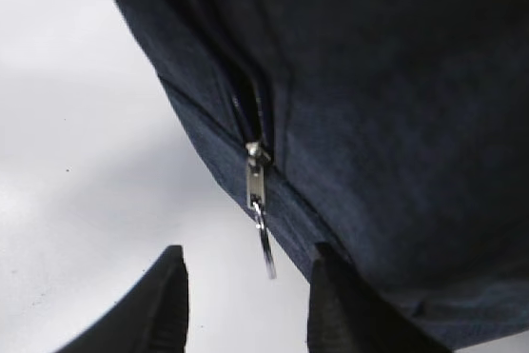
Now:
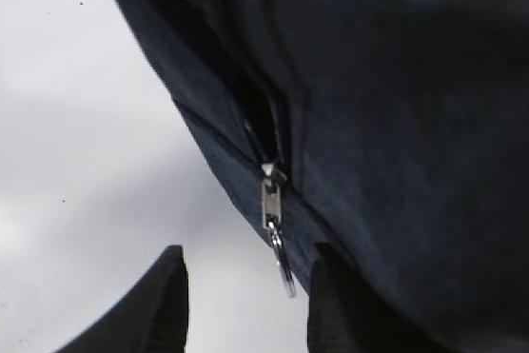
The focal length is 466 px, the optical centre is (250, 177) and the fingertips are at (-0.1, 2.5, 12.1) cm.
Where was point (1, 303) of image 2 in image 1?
[11, 271]
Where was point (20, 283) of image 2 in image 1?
[29, 250]
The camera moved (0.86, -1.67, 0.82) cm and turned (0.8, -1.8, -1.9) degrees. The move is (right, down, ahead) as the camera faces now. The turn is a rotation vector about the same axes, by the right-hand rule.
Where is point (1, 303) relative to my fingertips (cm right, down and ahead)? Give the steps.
Same point in image 1: (11, 271)
Lens distortion: small
With the camera's turn undone = (11, 271) rotated by (-0.8, 1.8, 1.9) degrees = (26, 269)
Disparity in y = 269 − 303 = -34 px
Pixels from centre = 269 − 177 = 92 px
Depth = (focal length × move down − pixels from centre × move ahead) ÷ disparity = (466 × (-1.67) − 92 × 0.82) ÷ (-34) = (-778.22 − 75.44) ÷ (-34) = -853.66 ÷ (-34) = 25.1 cm
Right of the camera = (x − centre x) × depth ÷ focal length = (1 − 250) × 25.1 ÷ 466 = -13.4 cm
Down from the camera = (y − centre y) × depth ÷ focal length = (303 − 177) × 25.1 ÷ 466 = 6.8 cm
From the fingertips = (right, down, depth) − fingertips = (-13.4, 6.8, 25.1) − (-0.1, 2.5, 12.1) = (-13.3, 4.3, 13.0) cm
Between the fingers? no
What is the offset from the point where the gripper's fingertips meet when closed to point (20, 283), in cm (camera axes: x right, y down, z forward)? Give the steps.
Same point in image 1: (29, 250)
Lens distortion: small
With the camera's turn undone = (29, 250) rotated by (-0.8, 1.8, 1.9) degrees = (44, 249)
Disparity in y = 249 − 283 = -34 px
Pixels from centre = 249 − 177 = 72 px
Depth = (focal length × move down − pixels from centre × move ahead) ÷ disparity = (466 × (-1.67) − 72 × 0.82) ÷ (-34) = (-778.22 − 59.04) ÷ (-34) = -837.26 ÷ (-34) = 24.6 cm
Right of the camera ≈ -12.0 cm
Down from the camera ≈ 5.5 cm
From the fingertips = (right, down, depth) − fingertips = (-12.0, 5.5, 24.6) − (-0.1, 2.5, 12.1) = (-11.9, 3.0, 12.5) cm
Between the fingers? no
